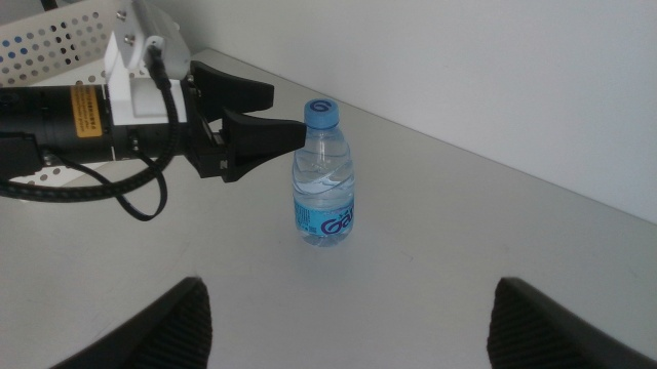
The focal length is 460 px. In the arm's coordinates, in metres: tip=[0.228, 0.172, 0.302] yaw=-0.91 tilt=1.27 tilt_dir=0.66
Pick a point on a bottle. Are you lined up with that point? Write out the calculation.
Bottle: pixel (322, 165)
Spot straight below the gripper: below the image
Error right in the image ≈ -0.013 m
Error up in the image ≈ 0.280 m
Image right, in the arm's axes = (cos(yaw), sin(yaw)) = (cos(-0.91), sin(-0.91)) = (0.614, -0.790)
Image up, in the arm's axes = (-sin(yaw), cos(yaw)) = (0.790, 0.614)
Move = error right * image right + error up * image up = -0.013 * (0.614, -0.790) + 0.280 * (0.790, 0.614) = (0.213, 0.182) m
Target = tip + move = (0.228, 0.172) + (0.213, 0.182) = (0.441, 0.354) m
Distance to move = sqrt(0.213^2 + 0.182^2) = 0.280 m
Lined up (within 0.02 m)? 0.280 >= 0.02, so no
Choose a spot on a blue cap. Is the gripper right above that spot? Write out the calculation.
Blue cap: pixel (320, 111)
Spot straight below the gripper: below the image
Error right in the image ≈ -0.015 m
Error up in the image ≈ 0.298 m
Image right, in the arm's axes = (cos(yaw), sin(yaw)) = (cos(-0.91), sin(-0.91)) = (0.614, -0.790)
Image up, in the arm's axes = (-sin(yaw), cos(yaw)) = (0.790, 0.614)
Move = error right * image right + error up * image up = -0.015 * (0.614, -0.790) + 0.298 * (0.790, 0.614) = (0.226, 0.195) m
Target = tip + move = (0.228, 0.172) + (0.226, 0.195) = (0.454, 0.367) m
Distance to move = sqrt(0.226^2 + 0.195^2) = 0.298 m
Lined up (within 0.02 m)? 0.298 >= 0.02, so no
